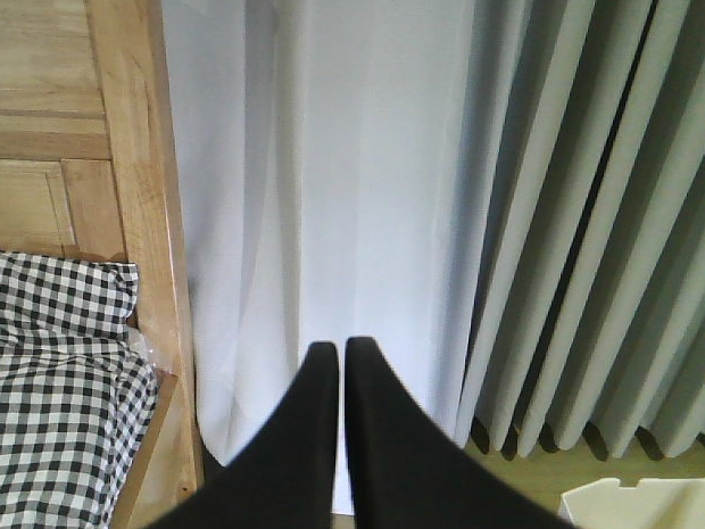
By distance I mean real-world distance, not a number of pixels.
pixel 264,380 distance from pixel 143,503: 27 cm
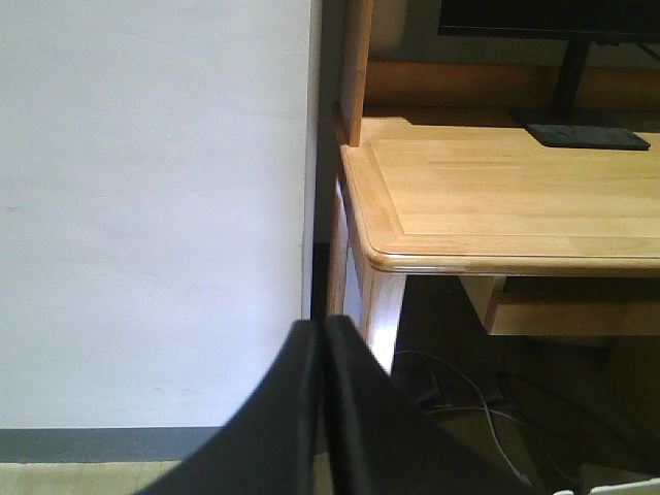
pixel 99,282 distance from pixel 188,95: 36 cm
